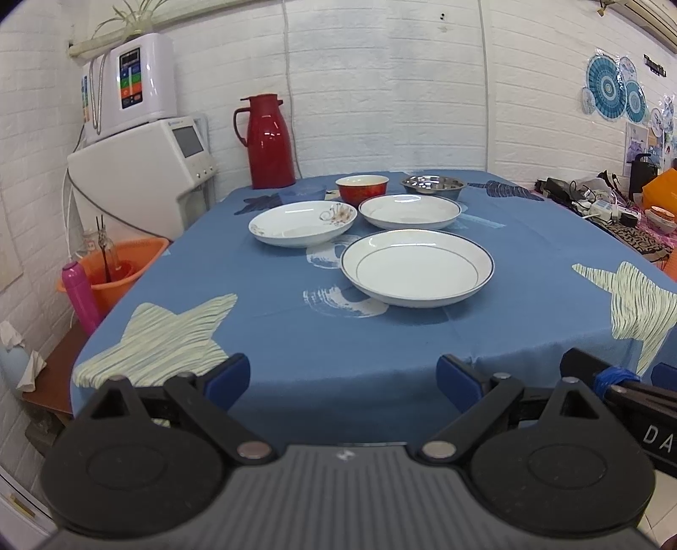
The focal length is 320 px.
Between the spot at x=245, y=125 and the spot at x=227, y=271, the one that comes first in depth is the spot at x=227, y=271.
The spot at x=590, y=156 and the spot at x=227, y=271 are 57.9 in apart.
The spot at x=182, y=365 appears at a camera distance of 10.4 in.
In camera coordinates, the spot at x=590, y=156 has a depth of 40.0 in.
